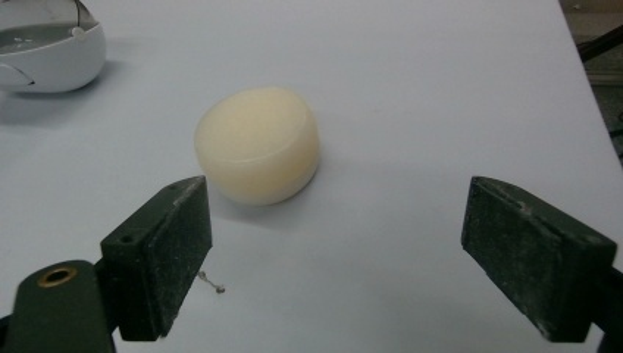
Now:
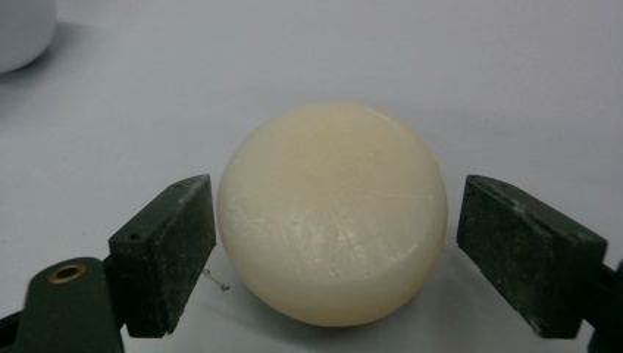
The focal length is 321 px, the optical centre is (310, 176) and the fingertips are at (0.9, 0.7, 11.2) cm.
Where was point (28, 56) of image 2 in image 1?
[81, 82]
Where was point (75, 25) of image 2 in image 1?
[117, 62]
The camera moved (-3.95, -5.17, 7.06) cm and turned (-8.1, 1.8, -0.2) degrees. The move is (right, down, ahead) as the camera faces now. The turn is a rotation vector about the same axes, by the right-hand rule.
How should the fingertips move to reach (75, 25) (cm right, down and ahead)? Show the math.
Match in image 1: (117, 62)
Lens distortion: small
With the camera's turn undone = (117, 62) rotated by (8.1, -1.8, 0.2) degrees = (90, 4)
Parallax in y = 4 − 25 = -21 px
Pixels from centre = 4 − 176 = -172 px
Depth = (focal length × move down − pixels from centre × move ahead) / parallax = (321 × (-5.17) − (-172) × 7.06) / (-21) = (-1659.57 − (-1214.32)) / (-21) = -445.25 / (-21) = 21.2 cm
Right of the camera ≈ -15.8 cm
Down from the camera ≈ -10.1 cm
From the fingertips = (right, down, depth) − fingertips = (-15.8, -10.1, 21.2) − (0.9, 0.7, 11.2) = (-16.7, -10.8, 10.0) cm
Would closing now pinch that exact spot? no
